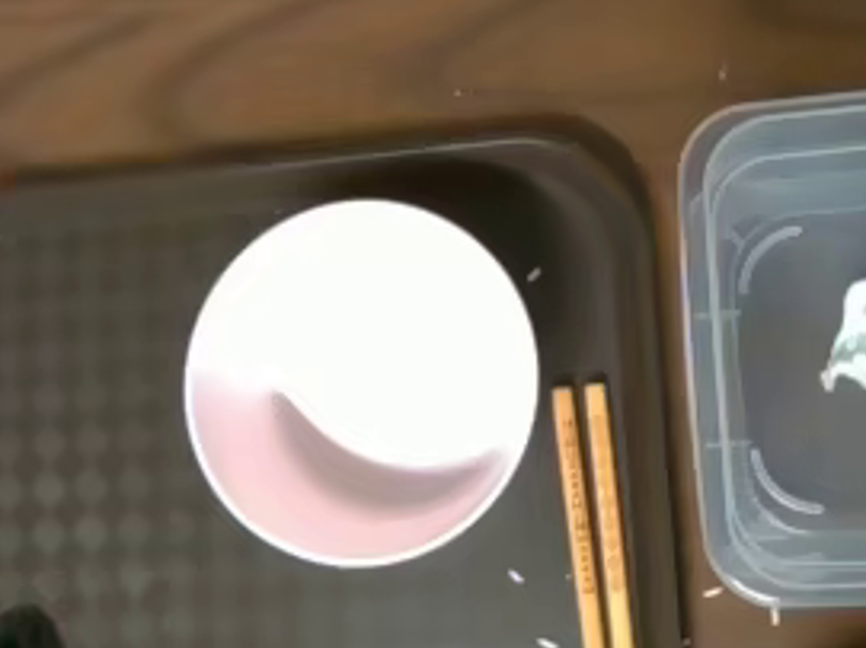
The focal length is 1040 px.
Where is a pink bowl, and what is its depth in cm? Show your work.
Position in the image: (362, 346)
Edge pixels: (362, 202), (362, 566)
Size in pixels = 566 - 202 = 364 px
Real size ≈ 12.3 cm
Distance = focal length * real size / size in pixels = 1040 * 12.3 / 364 = 35.1 cm
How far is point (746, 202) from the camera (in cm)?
37.1
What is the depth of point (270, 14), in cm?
41.4
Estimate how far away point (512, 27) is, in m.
0.399
